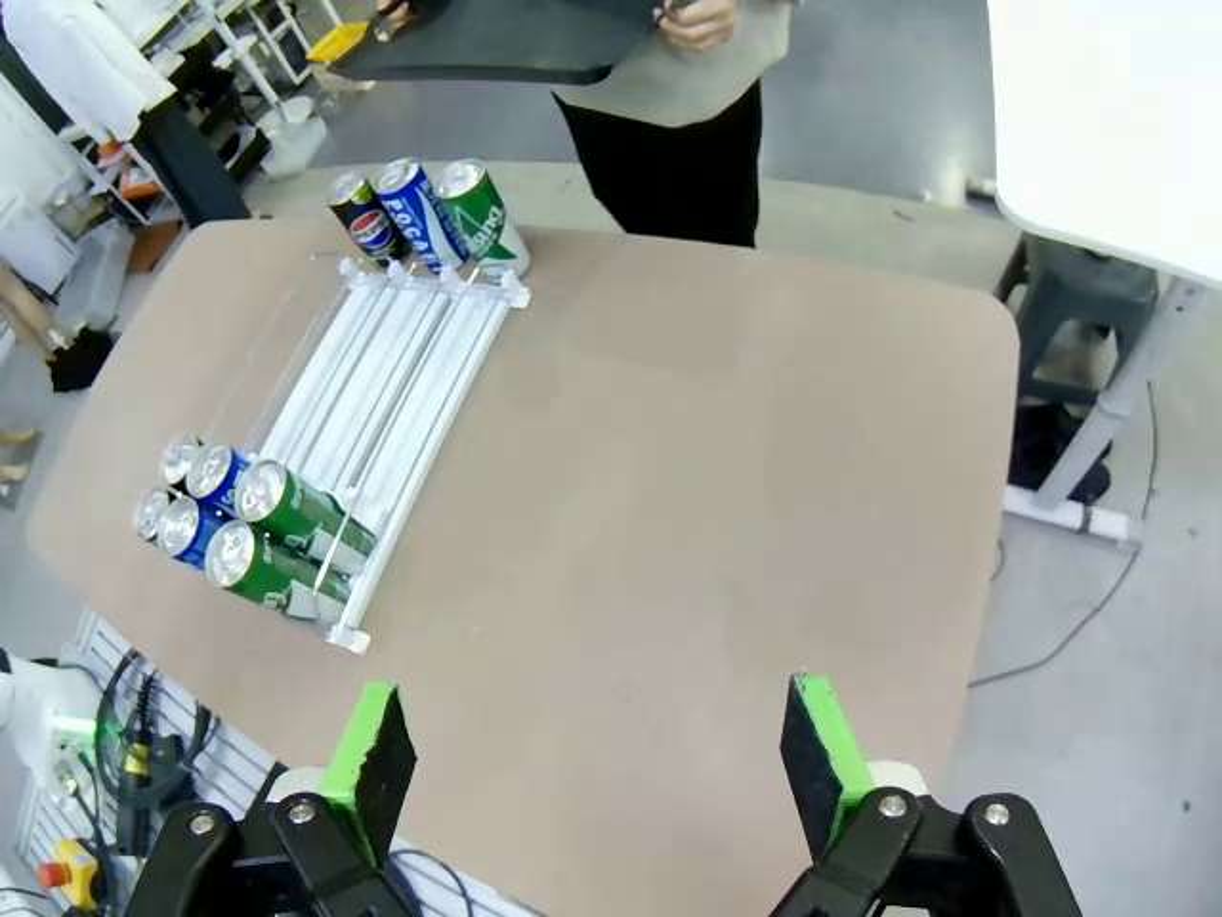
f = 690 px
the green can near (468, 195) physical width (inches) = 1.9
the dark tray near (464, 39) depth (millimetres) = 618
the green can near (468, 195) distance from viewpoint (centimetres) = 58.5
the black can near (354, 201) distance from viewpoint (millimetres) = 654
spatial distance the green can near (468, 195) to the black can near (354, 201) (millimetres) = 160
